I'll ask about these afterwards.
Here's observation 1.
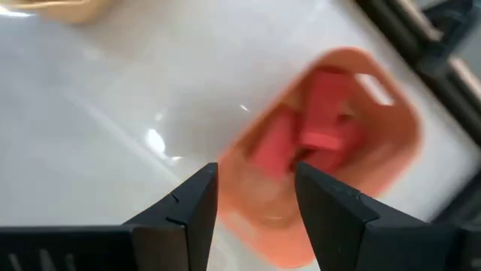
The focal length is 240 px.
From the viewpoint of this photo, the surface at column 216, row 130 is 0.222 meters away.
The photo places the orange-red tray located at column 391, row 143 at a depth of 0.197 meters.
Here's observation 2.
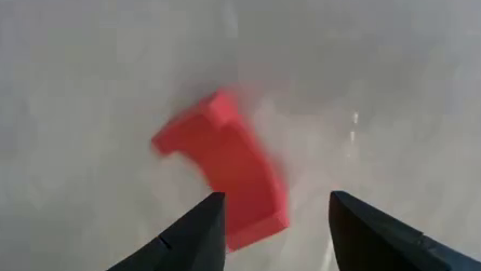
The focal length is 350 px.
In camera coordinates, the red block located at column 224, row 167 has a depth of 0.162 meters.
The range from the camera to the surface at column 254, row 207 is 0.155 meters.
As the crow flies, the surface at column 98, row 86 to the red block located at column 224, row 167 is 0.068 meters.
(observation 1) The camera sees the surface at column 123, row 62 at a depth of 0.210 meters.
